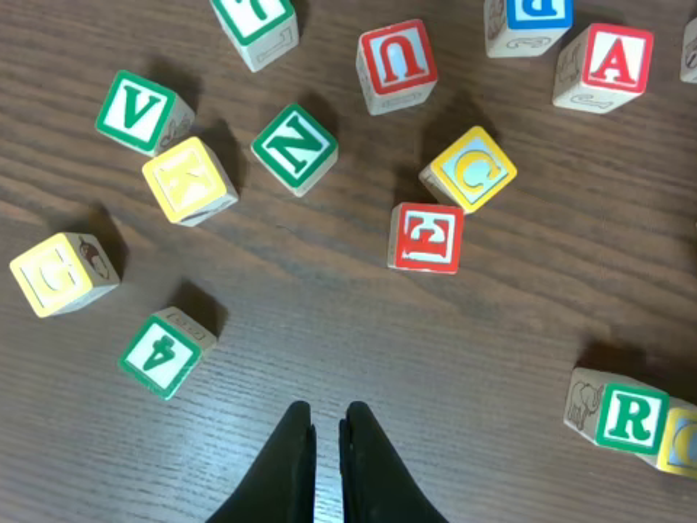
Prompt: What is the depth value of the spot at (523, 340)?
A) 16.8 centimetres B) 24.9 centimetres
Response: B

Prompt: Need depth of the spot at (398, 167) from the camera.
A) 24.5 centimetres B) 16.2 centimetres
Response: A

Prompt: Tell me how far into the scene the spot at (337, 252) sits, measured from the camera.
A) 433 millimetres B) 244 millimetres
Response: B

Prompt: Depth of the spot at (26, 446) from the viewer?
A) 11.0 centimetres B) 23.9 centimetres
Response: B

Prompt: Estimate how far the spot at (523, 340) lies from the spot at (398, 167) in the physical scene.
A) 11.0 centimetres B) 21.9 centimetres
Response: A

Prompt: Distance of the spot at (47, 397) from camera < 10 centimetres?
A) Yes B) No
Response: B

